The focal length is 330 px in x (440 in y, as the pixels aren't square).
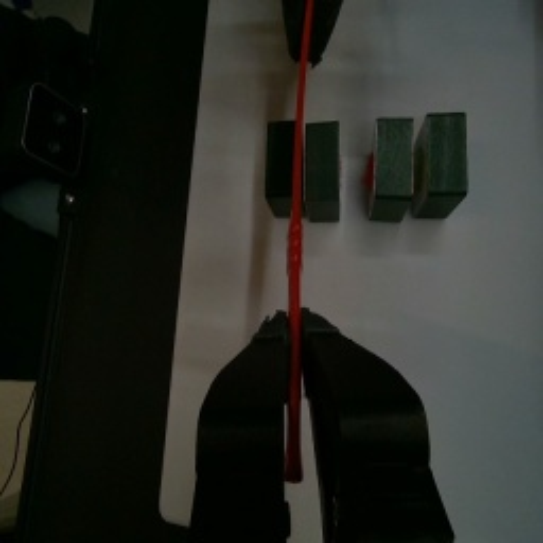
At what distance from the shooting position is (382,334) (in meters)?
0.212

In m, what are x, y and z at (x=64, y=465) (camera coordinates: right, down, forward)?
(-0.152, 0.105, 0.238)

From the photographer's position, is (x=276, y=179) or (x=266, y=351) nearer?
(x=266, y=351)

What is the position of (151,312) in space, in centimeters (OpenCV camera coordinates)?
(-8.9, 2.2, 24.2)

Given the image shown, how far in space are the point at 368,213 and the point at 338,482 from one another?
6.80 inches

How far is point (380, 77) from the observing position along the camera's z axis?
236 millimetres

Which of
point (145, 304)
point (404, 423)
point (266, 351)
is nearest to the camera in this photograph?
point (404, 423)

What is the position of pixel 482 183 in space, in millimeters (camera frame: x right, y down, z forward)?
(136, -43, 214)

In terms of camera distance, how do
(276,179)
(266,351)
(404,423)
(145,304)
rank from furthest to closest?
(145,304) → (276,179) → (266,351) → (404,423)

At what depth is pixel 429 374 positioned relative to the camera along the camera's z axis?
20.4 cm

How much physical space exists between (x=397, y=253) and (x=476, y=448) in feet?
0.323

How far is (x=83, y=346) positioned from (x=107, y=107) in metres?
0.147

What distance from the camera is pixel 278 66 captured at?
0.824 feet

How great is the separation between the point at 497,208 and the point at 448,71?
0.079 m

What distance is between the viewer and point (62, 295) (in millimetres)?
257

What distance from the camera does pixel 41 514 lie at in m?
0.237

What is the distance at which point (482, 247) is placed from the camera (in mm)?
209

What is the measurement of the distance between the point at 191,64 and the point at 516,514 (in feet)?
1.036

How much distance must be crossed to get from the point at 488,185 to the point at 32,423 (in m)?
0.346

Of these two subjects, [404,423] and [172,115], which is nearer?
[404,423]

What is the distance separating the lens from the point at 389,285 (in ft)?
0.708

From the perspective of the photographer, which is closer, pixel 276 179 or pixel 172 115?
pixel 276 179

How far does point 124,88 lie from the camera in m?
0.273
